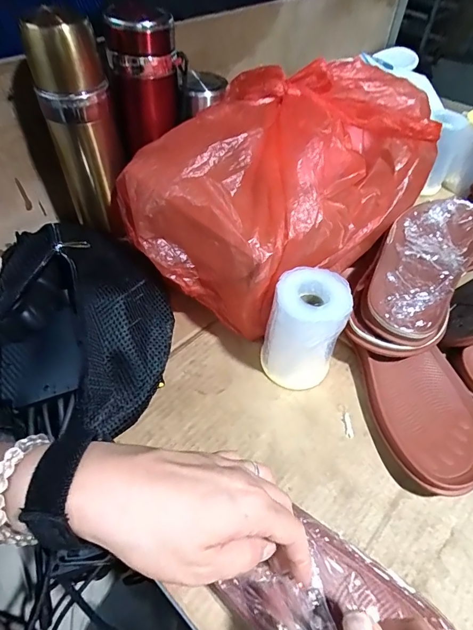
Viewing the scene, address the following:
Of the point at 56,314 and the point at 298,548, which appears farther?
the point at 56,314

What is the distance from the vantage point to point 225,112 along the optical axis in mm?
376

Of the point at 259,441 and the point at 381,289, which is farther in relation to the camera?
the point at 381,289

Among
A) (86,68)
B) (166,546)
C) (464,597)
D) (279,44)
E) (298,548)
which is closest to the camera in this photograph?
(166,546)

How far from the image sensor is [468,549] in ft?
0.971

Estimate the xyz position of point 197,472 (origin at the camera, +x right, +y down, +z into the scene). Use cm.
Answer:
(-2.2, 9.0, 21.6)

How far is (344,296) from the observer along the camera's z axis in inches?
12.33

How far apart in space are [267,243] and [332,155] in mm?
121

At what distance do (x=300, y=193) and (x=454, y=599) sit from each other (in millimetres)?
333

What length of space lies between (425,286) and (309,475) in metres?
0.222

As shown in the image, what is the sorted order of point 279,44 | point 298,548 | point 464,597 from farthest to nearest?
1. point 279,44
2. point 464,597
3. point 298,548

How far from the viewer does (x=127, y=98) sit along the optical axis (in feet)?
1.303

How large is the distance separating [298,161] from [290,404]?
0.223m

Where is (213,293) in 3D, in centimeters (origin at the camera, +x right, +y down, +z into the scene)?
(-2.4, -2.1, 38.6)

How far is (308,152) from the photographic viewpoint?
33.2 cm

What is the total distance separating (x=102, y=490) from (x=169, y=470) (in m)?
0.036

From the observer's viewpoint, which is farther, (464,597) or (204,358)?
(204,358)

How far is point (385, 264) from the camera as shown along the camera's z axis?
1.352ft

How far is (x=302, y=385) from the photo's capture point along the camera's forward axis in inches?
14.85

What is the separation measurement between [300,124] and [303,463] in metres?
0.307

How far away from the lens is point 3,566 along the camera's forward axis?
1.313 feet

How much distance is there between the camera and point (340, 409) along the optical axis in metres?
0.364

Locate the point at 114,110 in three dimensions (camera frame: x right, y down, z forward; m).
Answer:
(-0.127, -0.214, 0.397)
